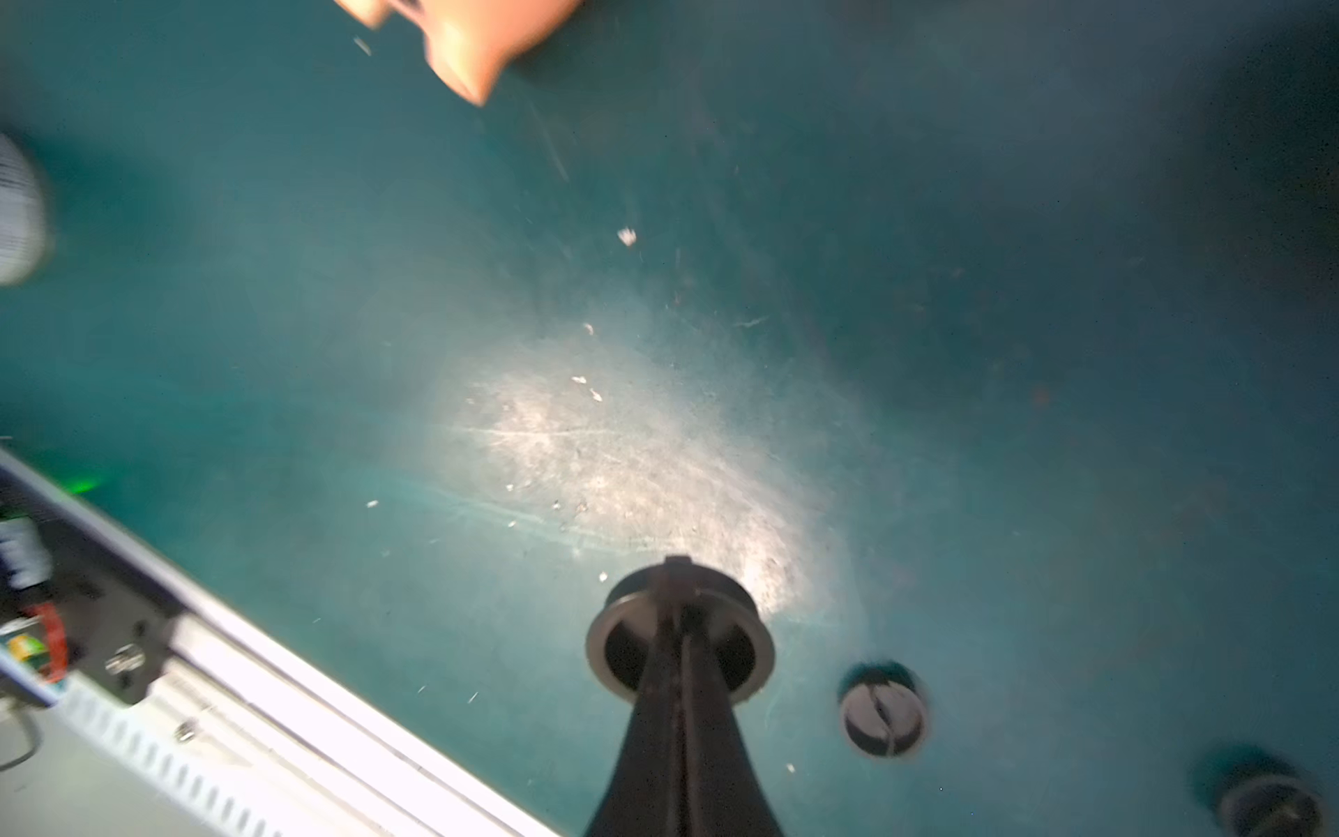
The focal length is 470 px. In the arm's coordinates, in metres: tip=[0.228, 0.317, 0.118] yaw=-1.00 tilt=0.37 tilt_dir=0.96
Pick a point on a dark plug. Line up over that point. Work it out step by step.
Dark plug: pixel (615, 623)
Going straight down, the gripper lands at: (706, 493)
Error right in the image ≈ -0.012 m
Error up in the image ≈ 0.008 m (as if seen from straight overhead; perspective puts the point's pixel below the landing spot)
Image right, in the arm's axes = (cos(yaw), sin(yaw)) = (cos(-1.00), sin(-1.00)) = (0.540, -0.841)
Image up, in the arm's axes = (-sin(yaw), cos(yaw)) = (0.841, 0.540)
Move = error right × image right + error up × image up = -0.012 × (0.540, -0.841) + 0.008 × (0.841, 0.540) = (0.000, 0.014) m
Target = tip + move = (0.228, 0.317) + (0.000, 0.014) = (0.228, 0.331) m
Length of the move = √(0.000² + 0.014²) = 0.014 m
Already lined up (within 0.02 m)? 0.014 < 0.02, so yes
